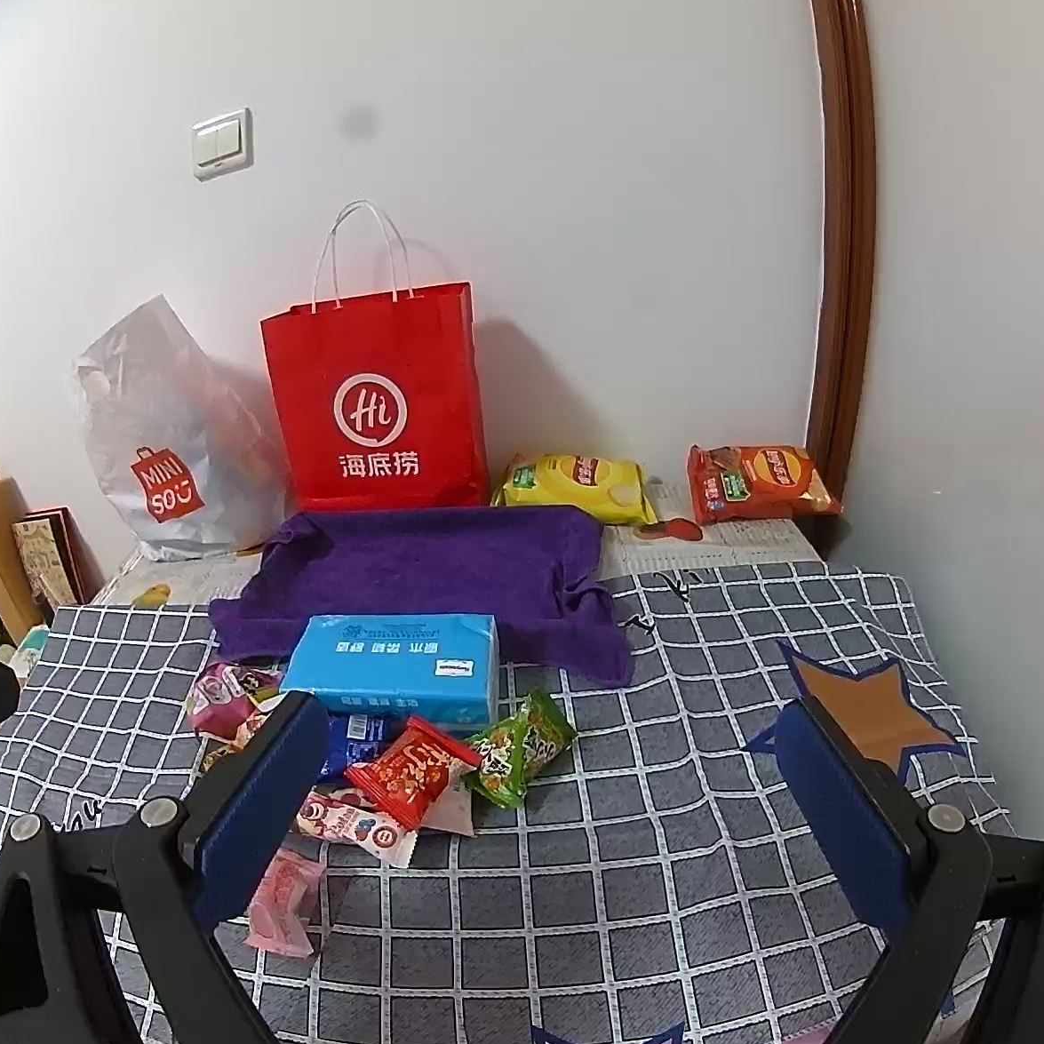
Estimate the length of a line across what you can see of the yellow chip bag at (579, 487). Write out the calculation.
Physical span ≈ 16.8 cm
Edge pixels: (503, 479), (645, 495)
Apparent span = √((645 − 503)² + (495 − 479)²) = 143 px
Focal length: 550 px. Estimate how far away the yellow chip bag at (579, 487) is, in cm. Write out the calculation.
Distance from the camera = focal length × physical span ÷ apparent span = 550 × 16.8 ÷ 143 = 64.6 cm
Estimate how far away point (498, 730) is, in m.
0.345
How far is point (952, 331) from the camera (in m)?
0.431
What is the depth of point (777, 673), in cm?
42.4
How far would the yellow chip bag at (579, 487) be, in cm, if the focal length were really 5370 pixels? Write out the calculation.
Distance from the camera = focal length × physical span ÷ apparent span = 5370 × 16.8 ÷ 143 = 630.9 cm
